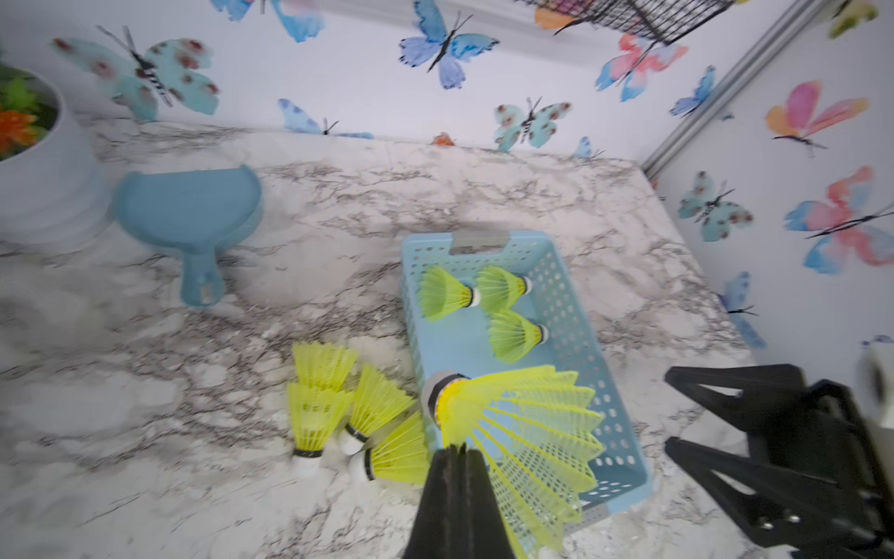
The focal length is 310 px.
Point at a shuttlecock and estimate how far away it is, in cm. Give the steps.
Location: (380, 400)
Opposite edges: (338, 441), (391, 380)
Apparent size = sqrt((391 - 338)^2 + (441 - 380)^2) = 81 px
Real size ≈ 7.8 cm
Distance = focal length * real size / apparent size = 310 * 7.8 / 81 = 29.9 cm
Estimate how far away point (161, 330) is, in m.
0.322
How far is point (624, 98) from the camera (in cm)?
59.6
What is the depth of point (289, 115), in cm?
46.5
